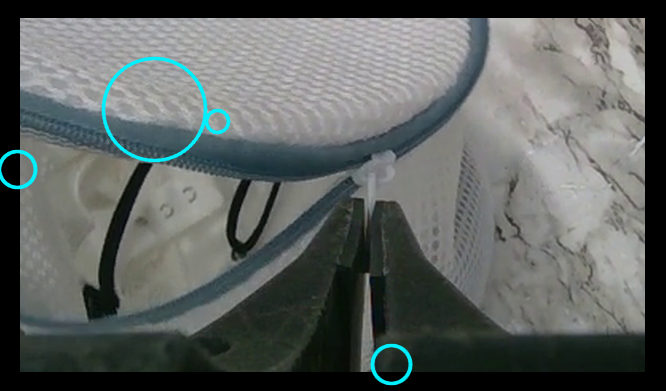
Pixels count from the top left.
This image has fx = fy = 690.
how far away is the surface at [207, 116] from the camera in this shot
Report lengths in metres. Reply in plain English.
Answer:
Estimated at 0.139 m.
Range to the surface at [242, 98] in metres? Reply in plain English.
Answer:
Depth: 0.146 m.
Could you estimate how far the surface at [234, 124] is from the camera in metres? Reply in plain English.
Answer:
Estimated at 0.140 m.
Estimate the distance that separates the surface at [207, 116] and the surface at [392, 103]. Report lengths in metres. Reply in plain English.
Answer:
Estimated: 0.045 m.
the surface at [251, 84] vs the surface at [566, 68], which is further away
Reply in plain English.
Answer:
The surface at [566, 68] is further.
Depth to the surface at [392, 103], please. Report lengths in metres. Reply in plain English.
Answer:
It's roughly 0.161 m from the lens.
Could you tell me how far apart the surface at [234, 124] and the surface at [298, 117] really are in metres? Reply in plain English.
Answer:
Best guess: 0.015 m.
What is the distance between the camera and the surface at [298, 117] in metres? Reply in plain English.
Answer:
0.148 m.
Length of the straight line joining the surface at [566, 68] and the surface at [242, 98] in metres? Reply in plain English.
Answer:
Around 0.187 m, point to point.
